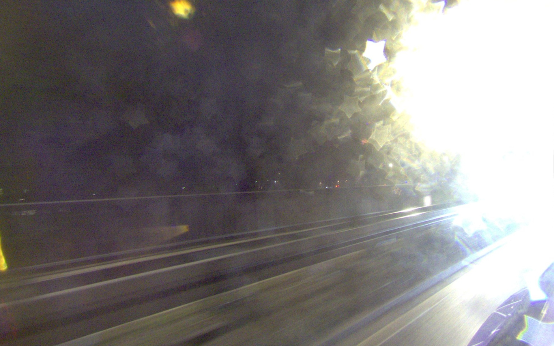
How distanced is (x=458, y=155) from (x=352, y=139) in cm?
4133

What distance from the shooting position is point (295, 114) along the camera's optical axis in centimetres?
1551

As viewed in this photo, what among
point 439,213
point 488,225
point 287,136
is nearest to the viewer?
point 439,213

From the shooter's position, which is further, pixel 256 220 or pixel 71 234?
pixel 71 234

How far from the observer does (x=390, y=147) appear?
35.9 feet

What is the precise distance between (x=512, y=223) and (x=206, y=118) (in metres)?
74.5

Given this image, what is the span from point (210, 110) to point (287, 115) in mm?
64030

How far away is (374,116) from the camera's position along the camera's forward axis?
1100cm

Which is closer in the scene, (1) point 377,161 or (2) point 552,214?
(2) point 552,214

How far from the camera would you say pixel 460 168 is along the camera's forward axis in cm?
4365

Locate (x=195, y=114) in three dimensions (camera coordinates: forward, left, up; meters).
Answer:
(78.27, 21.22, 14.44)

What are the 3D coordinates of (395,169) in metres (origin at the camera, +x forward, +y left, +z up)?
(12.75, -5.43, 0.01)

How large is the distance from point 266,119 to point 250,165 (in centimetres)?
244

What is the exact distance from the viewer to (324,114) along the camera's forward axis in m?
14.0

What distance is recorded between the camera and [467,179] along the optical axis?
43.4m

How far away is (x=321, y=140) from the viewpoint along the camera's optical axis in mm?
15112

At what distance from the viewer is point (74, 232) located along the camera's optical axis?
19.1m

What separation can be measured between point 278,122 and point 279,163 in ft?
8.70

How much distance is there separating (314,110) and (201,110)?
64992 millimetres

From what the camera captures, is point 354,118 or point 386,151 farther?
point 386,151

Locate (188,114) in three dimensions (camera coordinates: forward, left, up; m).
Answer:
(70.85, 20.99, 13.20)

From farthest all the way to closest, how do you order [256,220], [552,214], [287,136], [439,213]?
[287,136]
[256,220]
[552,214]
[439,213]

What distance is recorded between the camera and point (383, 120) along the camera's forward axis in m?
10.7
